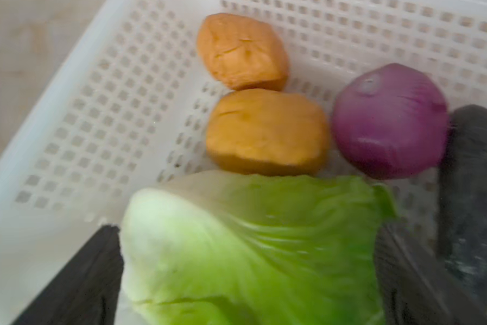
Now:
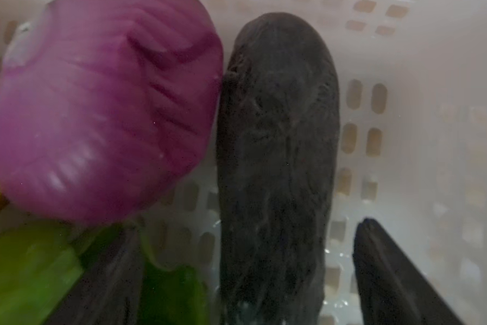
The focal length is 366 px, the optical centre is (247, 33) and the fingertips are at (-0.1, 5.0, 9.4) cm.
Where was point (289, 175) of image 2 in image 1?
[485, 179]
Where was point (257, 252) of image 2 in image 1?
[467, 211]
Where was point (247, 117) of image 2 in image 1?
[463, 145]
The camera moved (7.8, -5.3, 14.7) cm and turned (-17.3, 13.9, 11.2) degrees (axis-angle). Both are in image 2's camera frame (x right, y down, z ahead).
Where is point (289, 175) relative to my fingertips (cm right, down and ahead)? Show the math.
In image 1: (485, 179)
Lens distortion: small
Corrected for the turn = (485, 179) rotated by (17.3, -13.9, -11.2) degrees = (375, 20)
Shift in y = 20 - 175 = -155 px
Pixels from centre = 20 - 33 = -13 px
Depth = (focal length * move down - pixels from centre * move ahead) / shift = (366 * (-5.3) - (-13) * 14.7) / (-155) = (-1939.8 - (-191.1)) / (-155) = -1748.7 / (-155) = 11.3 cm
Right of the camera ≈ 1.3 cm
Down from the camera ≈ 4.1 cm
From the fingertips = (right, down, depth) - fingertips = (1.3, 4.1, 11.3) - (-0.1, 5.0, 9.4) = (1.4, -0.9, 1.9) cm
Is that point where the fingertips would close? no
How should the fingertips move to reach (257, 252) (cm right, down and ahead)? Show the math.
In image 1: (467, 211)
Lens distortion: small
Corrected for the turn = (467, 211) rotated by (17.3, -13.9, -11.2) degrees = (363, 48)
Shift in y = 48 - 252 = -204 px
Pixels from centre = 48 - 33 = 15 px
Depth = (focal length * move down - pixels from centre * move ahead) / shift = (366 * (-5.3) - 15 * 14.7) / (-204) = (-1939.8 - 220.5) / (-204) = -2160.3 / (-204) = 10.6 cm
Right of the camera ≈ 0.3 cm
Down from the camera ≈ 6.0 cm
From the fingertips = (right, down, depth) - fingertips = (0.3, 6.0, 10.6) - (-0.1, 5.0, 9.4) = (0.4, 1.0, 1.2) cm
Is that point where the fingertips would close? maybe
